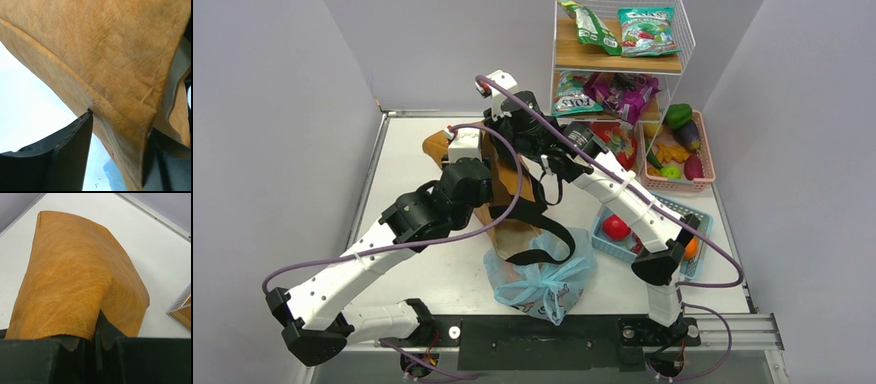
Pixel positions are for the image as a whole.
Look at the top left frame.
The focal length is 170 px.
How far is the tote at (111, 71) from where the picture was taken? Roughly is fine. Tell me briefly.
Its depth is about 5 inches.
